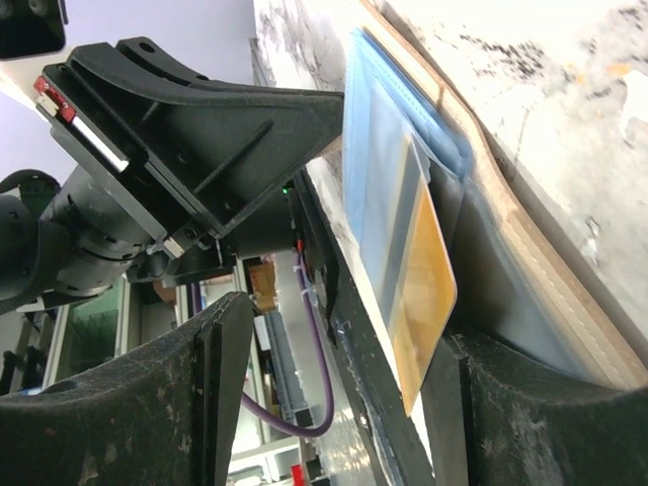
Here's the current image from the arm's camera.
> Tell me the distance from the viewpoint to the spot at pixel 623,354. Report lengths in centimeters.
About 7.4 cm
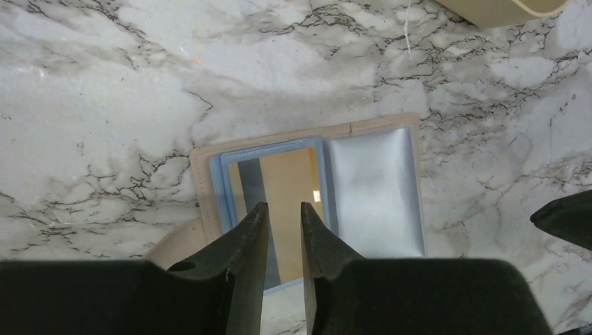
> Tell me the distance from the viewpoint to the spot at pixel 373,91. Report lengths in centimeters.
About 20.5 cm
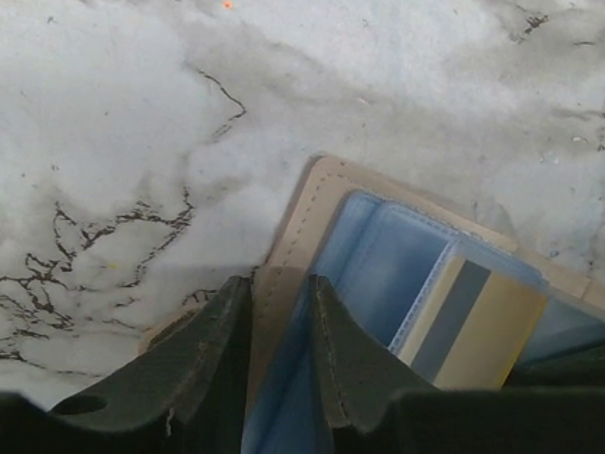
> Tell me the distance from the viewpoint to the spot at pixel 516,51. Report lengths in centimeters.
About 16.1 cm
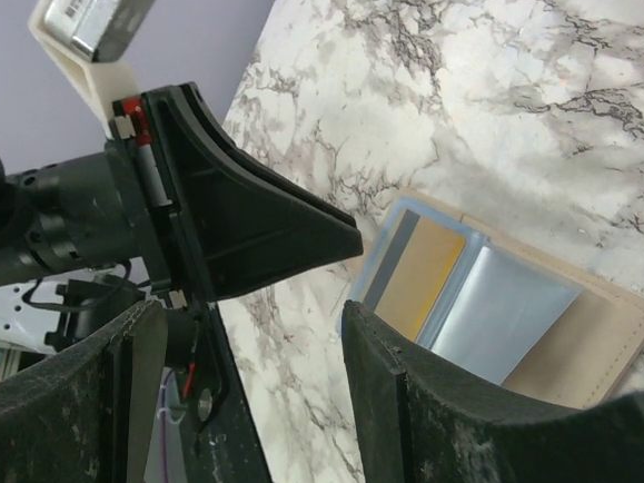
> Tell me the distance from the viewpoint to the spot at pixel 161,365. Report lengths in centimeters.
About 13.8 cm
